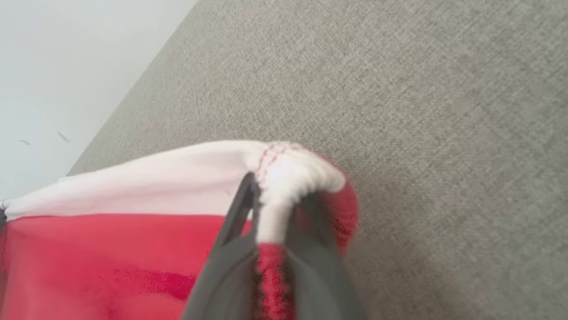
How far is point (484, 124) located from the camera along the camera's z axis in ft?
0.313

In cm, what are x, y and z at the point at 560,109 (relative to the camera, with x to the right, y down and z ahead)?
(5.5, -1.0, 8.3)

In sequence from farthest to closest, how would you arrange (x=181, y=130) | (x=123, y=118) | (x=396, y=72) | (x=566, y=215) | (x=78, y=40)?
(x=78, y=40), (x=123, y=118), (x=181, y=130), (x=396, y=72), (x=566, y=215)

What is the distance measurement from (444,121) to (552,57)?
0.026m

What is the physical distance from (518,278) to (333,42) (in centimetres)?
11.1

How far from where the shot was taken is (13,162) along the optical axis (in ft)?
1.869

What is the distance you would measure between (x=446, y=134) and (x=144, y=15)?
468 millimetres

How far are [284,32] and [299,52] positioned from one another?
25 millimetres

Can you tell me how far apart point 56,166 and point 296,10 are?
501 mm

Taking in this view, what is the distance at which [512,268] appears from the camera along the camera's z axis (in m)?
0.078

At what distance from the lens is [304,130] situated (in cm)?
15.1

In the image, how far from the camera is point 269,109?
17.7cm

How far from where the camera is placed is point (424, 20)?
128 millimetres

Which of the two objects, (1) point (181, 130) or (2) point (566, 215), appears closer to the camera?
(2) point (566, 215)

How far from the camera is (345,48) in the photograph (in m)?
0.155

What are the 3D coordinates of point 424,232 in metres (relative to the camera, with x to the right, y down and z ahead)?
(0.032, 0.016, 0.095)

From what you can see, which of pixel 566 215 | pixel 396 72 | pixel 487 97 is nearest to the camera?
pixel 566 215

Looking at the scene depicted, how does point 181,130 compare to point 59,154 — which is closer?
point 181,130

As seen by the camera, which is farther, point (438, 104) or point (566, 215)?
point (438, 104)

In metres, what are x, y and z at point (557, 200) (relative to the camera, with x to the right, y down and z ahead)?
(0.050, 0.007, 0.077)

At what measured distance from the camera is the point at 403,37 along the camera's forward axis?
132 millimetres

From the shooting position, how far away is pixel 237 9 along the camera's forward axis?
0.266 meters

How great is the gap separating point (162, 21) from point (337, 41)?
39.3 cm
